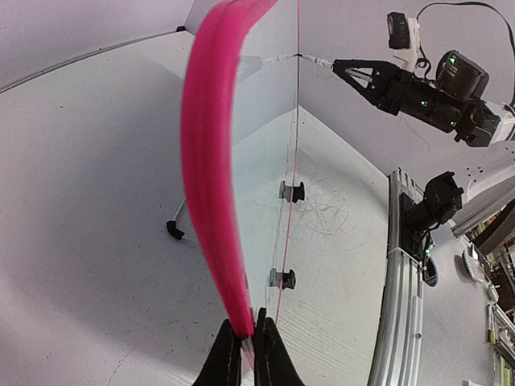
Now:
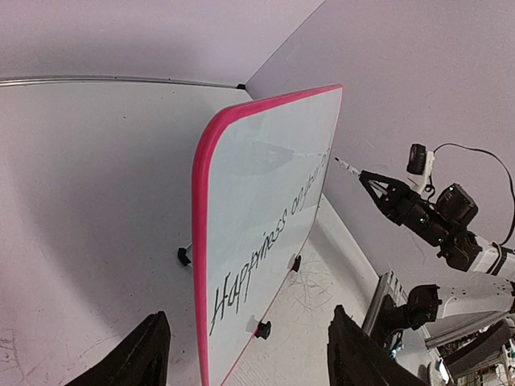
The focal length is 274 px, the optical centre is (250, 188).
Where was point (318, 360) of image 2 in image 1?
[356, 287]
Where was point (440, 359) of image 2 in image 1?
[471, 245]
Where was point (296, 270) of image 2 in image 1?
[302, 198]
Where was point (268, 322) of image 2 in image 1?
[290, 271]
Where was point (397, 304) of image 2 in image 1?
[415, 200]
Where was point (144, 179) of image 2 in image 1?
[103, 163]
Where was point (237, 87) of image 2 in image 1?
[177, 30]
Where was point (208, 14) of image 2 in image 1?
out of view
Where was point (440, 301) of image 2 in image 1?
[461, 190]
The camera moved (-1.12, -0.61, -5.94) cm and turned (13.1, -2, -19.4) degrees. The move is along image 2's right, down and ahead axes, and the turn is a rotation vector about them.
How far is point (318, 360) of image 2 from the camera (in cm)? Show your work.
In image 1: (356, 287)
Lens distortion: too large to triangulate
Depth ~ 39.8 cm
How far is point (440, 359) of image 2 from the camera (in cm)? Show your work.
In image 1: (471, 245)
Lens distortion: too large to triangulate
Depth ~ 67.2 cm
